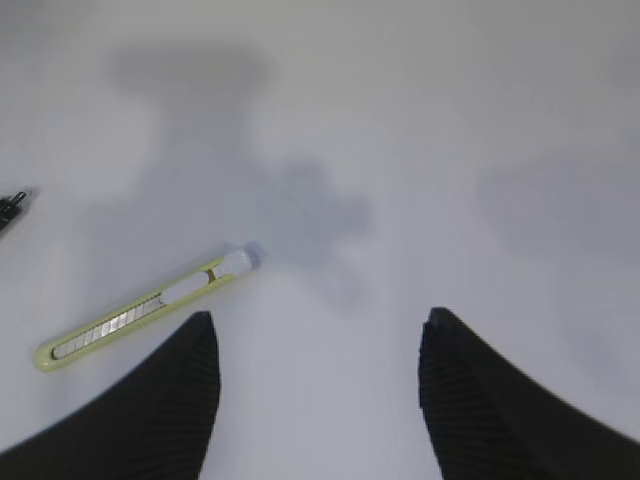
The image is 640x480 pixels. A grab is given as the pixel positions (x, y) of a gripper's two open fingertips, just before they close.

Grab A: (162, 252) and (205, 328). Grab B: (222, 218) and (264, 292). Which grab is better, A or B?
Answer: A

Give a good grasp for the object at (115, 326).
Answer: [[161, 246], [205, 334]]

